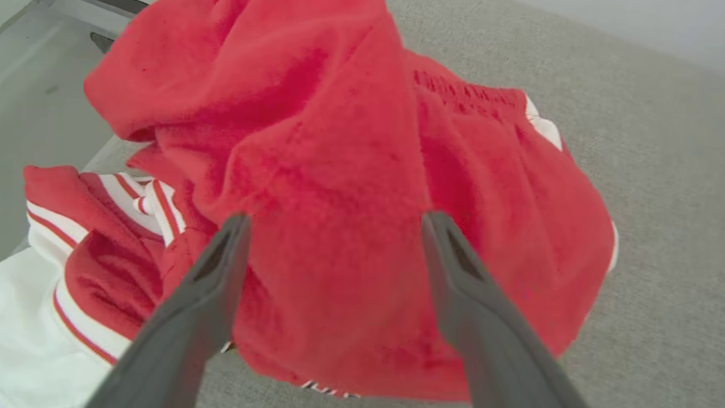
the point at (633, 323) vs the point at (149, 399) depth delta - 6 inches
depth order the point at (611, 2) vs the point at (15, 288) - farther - the point at (611, 2)
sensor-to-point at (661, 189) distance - 10 inches
